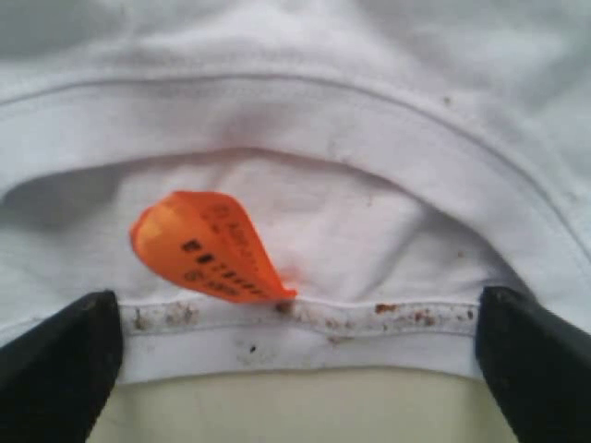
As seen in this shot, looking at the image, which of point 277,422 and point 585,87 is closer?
point 585,87

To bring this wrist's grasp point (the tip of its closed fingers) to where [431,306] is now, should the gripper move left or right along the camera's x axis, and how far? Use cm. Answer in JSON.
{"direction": "right", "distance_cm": 3.6}

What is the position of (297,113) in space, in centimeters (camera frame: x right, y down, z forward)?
(0.1, -2.0, 10.2)

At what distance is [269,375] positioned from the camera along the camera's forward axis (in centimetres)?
13.4

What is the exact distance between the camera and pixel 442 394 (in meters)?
0.137

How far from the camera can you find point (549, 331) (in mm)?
91

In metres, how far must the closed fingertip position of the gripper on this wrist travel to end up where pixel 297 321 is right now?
0.003

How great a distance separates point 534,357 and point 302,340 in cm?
5.7

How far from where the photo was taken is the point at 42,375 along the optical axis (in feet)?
0.283

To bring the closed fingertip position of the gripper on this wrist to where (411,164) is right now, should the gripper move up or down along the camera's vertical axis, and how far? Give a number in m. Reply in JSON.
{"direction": "up", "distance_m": 0.040}

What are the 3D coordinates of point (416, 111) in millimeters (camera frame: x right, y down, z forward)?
(28, -20, 102)

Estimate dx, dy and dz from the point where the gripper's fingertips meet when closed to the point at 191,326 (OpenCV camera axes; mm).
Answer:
(-30, 2, 5)

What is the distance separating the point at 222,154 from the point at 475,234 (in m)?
0.067

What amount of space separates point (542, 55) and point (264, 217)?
0.071 metres

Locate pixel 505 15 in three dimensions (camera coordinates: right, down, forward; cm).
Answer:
(4.3, -3.7, 9.3)

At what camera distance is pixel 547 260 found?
11.3 centimetres

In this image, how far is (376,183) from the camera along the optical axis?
11.3 cm

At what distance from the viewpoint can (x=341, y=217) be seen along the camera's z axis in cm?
11.4

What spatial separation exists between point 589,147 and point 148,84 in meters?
0.103

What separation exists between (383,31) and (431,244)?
0.054 meters

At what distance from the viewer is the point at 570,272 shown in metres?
0.113

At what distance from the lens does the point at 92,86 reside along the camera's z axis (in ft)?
0.335

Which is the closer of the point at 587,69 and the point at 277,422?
the point at 587,69

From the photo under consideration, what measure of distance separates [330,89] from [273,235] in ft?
0.129
